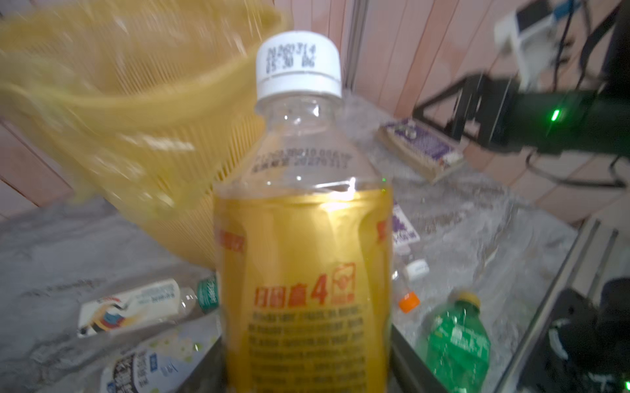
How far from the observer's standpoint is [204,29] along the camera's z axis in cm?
31.0

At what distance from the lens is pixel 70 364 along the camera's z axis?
30.1 cm

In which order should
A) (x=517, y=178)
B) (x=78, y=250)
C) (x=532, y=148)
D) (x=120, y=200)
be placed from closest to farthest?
(x=120, y=200), (x=532, y=148), (x=78, y=250), (x=517, y=178)

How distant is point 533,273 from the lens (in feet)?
1.308

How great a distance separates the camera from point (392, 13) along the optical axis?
0.620 m

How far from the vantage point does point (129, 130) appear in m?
0.144

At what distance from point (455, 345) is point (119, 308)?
446 mm

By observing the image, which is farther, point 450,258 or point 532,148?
point 450,258

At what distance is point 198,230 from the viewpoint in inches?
10.30

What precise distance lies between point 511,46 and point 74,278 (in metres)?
0.693

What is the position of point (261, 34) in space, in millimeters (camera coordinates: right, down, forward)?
(-59, -199, 279)

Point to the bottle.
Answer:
(299, 143)

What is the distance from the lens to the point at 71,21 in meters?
0.251

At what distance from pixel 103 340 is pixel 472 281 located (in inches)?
23.30

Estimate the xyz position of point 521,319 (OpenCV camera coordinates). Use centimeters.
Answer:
(34.1, 17.4, 35.2)

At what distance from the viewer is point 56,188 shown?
1.541ft

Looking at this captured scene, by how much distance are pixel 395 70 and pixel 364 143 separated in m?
0.274

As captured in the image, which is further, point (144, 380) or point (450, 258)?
point (450, 258)
